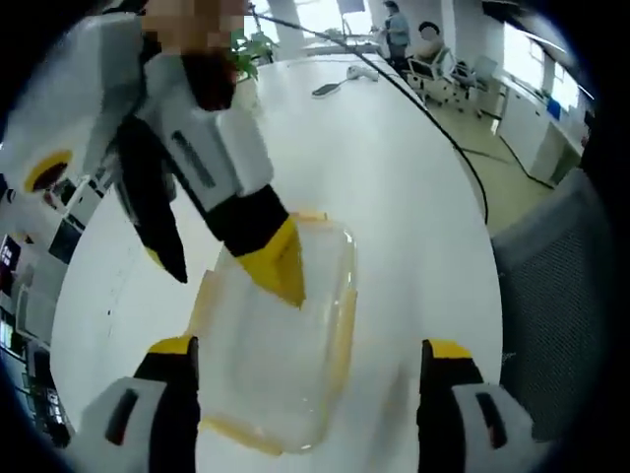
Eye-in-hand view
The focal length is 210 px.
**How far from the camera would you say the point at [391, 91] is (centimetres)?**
47.5

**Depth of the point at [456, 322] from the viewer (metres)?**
0.162

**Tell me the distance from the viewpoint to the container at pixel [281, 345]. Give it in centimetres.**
18.4

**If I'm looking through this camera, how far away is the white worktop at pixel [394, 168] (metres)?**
0.285

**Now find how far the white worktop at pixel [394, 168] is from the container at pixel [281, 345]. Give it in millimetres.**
282

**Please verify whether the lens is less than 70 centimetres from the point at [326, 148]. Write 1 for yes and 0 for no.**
1

